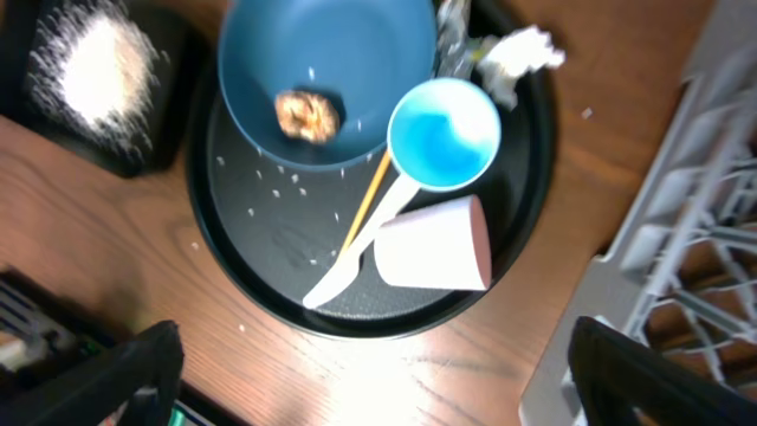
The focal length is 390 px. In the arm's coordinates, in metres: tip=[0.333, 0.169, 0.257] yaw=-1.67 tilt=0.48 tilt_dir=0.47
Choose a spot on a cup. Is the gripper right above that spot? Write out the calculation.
Cup: pixel (432, 253)
Spot straight below the gripper: (447, 251)
Error right in the picture ≈ -0.012 m
Error up in the picture ≈ -0.002 m
Picture right, in the arm's axes = (cos(yaw), sin(yaw)) = (cos(-1.67), sin(-1.67)) = (-0.099, -0.995)
Picture up, in the arm's axes = (-sin(yaw), cos(yaw)) = (0.995, -0.099)
Move = error right · picture right + error up · picture up = -0.012 · (-0.099, -0.995) + (-0.002) · (0.995, -0.099) = (-0.001, 0.012) m
Target = tip + move = (0.333, 0.169) + (-0.001, 0.012) = (0.332, 0.181) m
Length of the move = √((-0.001)² + 0.012²) = 0.012 m
Lined up (within 0.02 m)? 0.012 < 0.02, so yes
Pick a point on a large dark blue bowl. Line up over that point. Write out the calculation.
Large dark blue bowl: pixel (345, 49)
Spot straight below the gripper: (447, 251)
Error right in the picture ≈ -0.105 m
Error up in the picture ≈ 0.184 m
Picture right, in the arm's axes = (cos(yaw), sin(yaw)) = (cos(-1.67), sin(-1.67)) = (-0.099, -0.995)
Picture up, in the arm's axes = (-sin(yaw), cos(yaw)) = (0.995, -0.099)
Move = error right · picture right + error up · picture up = -0.105 · (-0.099, -0.995) + 0.184 · (0.995, -0.099) = (0.193, 0.086) m
Target = tip + move = (0.333, 0.169) + (0.193, 0.086) = (0.526, 0.255) m
Length of the move = √(0.193² + 0.086²) = 0.211 m
Lined up already (within 0.02 m)? 0.211 ≥ 0.02, so no
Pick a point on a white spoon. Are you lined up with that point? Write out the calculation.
White spoon: pixel (343, 272)
Spot straight below the gripper: (447, 251)
Error right in the picture ≈ -0.107 m
Error up in the picture ≈ -0.034 m
Picture right, in the arm's axes = (cos(yaw), sin(yaw)) = (cos(-1.67), sin(-1.67)) = (-0.099, -0.995)
Picture up, in the arm's axes = (-sin(yaw), cos(yaw)) = (0.995, -0.099)
Move = error right · picture right + error up · picture up = -0.107 · (-0.099, -0.995) + (-0.034) · (0.995, -0.099) = (-0.023, 0.110) m
Target = tip + move = (0.333, 0.169) + (-0.023, 0.110) = (0.310, 0.279) m
Length of the move = √((-0.023)² + 0.110²) = 0.112 m
Lined up (within 0.02 m)? 0.112 ≥ 0.02, so no
